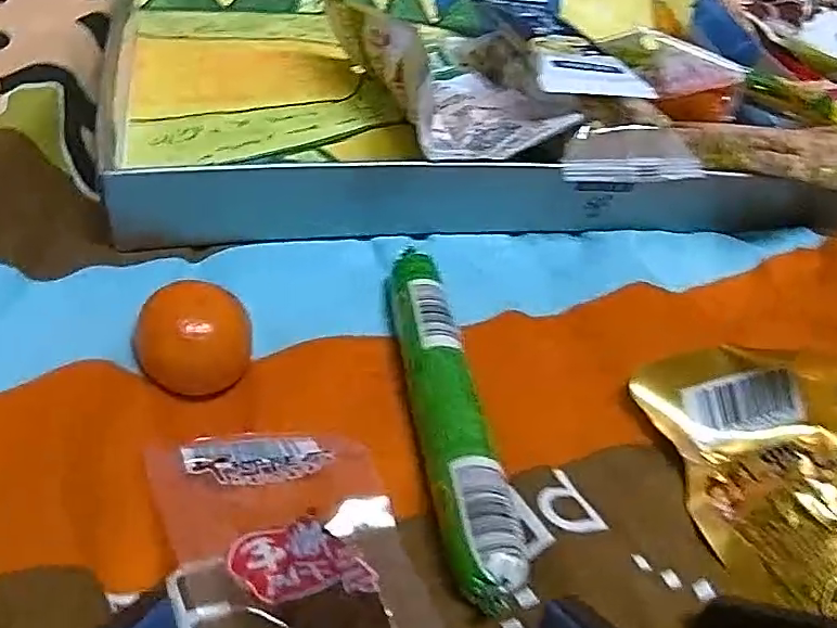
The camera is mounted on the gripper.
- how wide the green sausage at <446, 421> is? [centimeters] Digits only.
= 1.9
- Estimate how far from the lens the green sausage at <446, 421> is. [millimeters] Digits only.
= 202
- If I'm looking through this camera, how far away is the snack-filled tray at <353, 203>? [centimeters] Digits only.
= 27.6
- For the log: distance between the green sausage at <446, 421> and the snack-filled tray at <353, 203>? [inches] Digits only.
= 4.3
